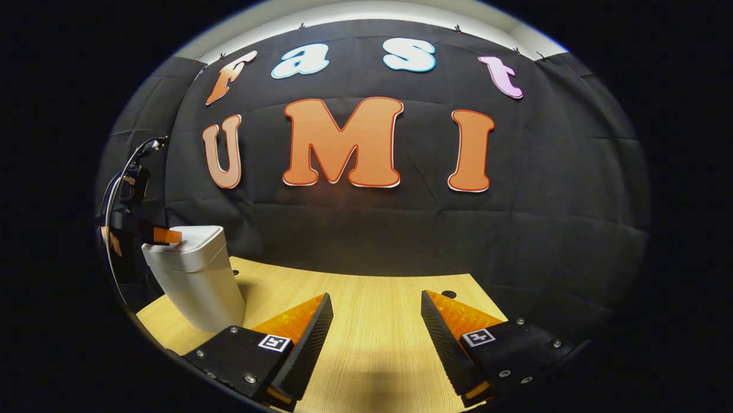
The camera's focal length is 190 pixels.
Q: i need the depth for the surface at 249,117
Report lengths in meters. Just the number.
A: 0.516
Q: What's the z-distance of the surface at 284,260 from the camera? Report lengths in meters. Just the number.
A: 0.689
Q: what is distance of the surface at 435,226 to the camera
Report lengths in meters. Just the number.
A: 0.580
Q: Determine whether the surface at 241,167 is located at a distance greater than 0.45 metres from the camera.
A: Yes.
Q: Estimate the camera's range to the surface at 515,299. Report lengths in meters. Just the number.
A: 0.598
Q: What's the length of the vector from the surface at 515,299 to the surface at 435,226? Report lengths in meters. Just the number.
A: 0.685
